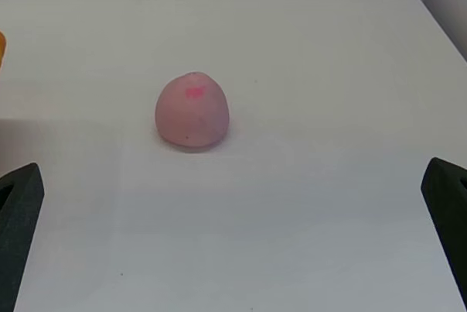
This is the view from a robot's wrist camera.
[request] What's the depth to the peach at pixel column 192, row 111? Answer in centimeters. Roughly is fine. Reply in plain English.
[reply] The peach at pixel column 192, row 111 is at a depth of 38 cm.
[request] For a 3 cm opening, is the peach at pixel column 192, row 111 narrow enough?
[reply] No.
